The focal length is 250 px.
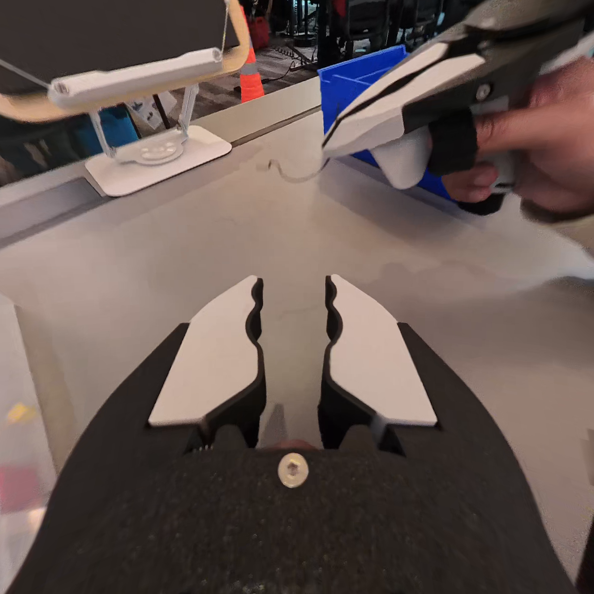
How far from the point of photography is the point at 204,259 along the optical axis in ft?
0.969

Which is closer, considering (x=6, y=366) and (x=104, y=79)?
(x=6, y=366)

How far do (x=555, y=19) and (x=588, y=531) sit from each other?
0.270 meters

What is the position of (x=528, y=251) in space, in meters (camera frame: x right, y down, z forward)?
(0.260, -0.051, 0.280)

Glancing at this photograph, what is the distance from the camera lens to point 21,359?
22.3 centimetres

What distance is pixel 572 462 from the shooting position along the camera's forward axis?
0.547 ft

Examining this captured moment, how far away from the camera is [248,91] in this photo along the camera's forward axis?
1.658 meters

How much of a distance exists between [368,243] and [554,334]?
189 millimetres

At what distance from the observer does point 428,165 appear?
0.541 ft

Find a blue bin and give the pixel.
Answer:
(356, 80)

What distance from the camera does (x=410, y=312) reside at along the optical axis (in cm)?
24.1

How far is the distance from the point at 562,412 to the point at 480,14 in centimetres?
26.8

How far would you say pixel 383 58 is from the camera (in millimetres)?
435

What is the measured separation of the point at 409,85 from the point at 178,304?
0.257 metres

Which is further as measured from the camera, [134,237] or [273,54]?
[273,54]

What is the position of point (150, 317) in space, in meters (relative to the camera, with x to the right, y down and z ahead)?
(-0.147, 0.021, 0.250)

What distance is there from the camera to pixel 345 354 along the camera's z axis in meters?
0.080

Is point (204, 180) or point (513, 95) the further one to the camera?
point (204, 180)

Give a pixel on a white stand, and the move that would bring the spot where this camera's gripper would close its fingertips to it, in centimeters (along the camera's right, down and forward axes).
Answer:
(157, 161), offset (-23.8, -22.4, 28.5)
